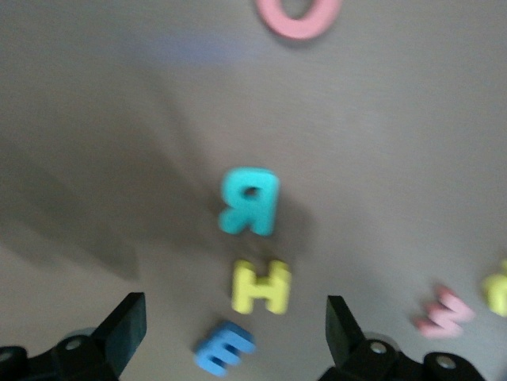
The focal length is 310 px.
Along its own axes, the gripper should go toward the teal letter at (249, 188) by 0.7 centimetres to the right and 6.5 centimetres up.
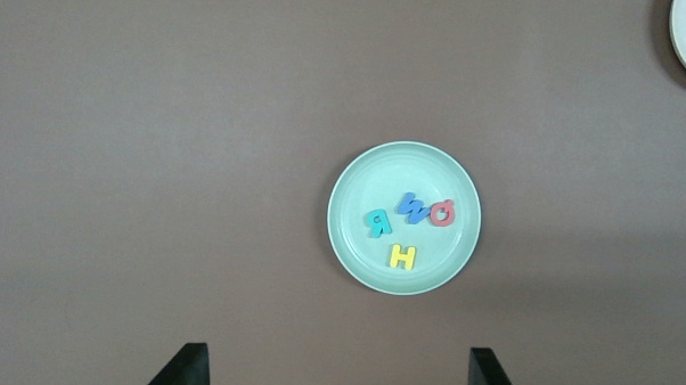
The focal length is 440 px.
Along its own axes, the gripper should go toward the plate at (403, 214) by 5.7 centimetres to the right and 0.8 centimetres up.
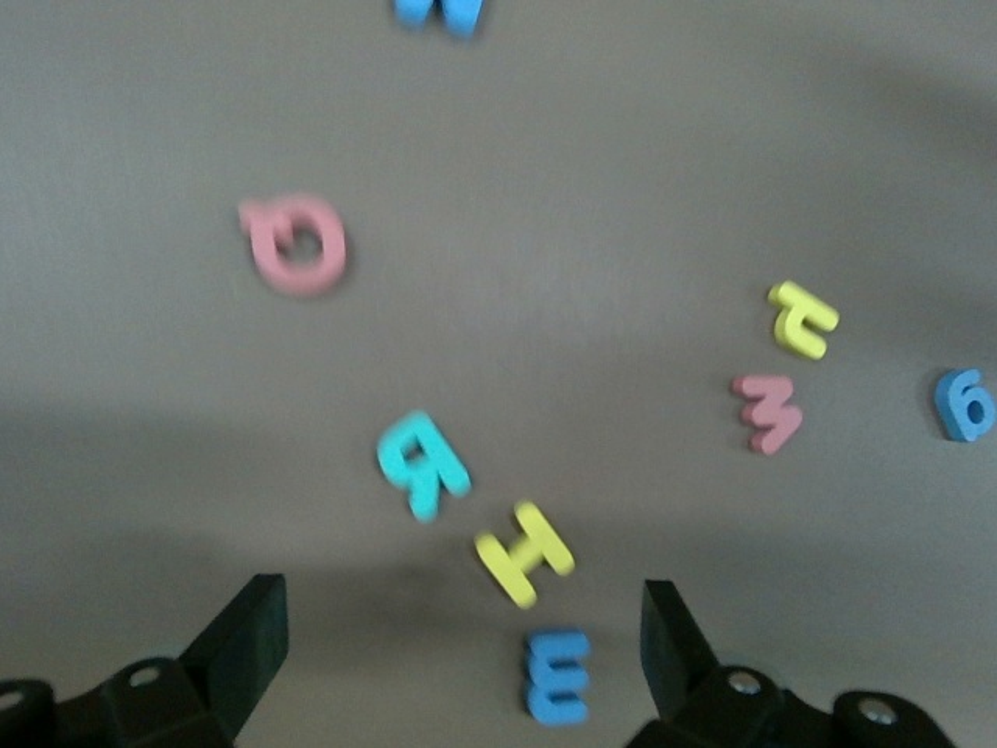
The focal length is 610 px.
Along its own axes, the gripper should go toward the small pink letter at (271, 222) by 7.4 centimetres to the left and 11.5 centimetres up.
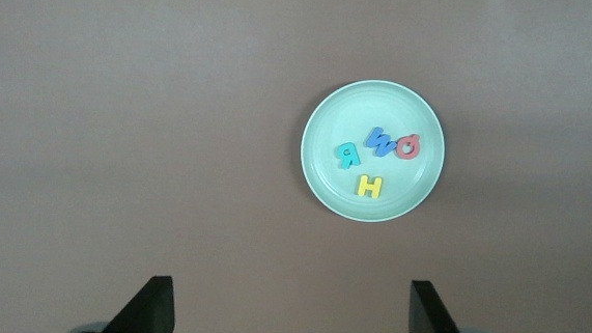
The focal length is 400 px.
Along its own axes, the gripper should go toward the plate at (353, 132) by 5.9 centimetres to the right and 4.8 centimetres up.
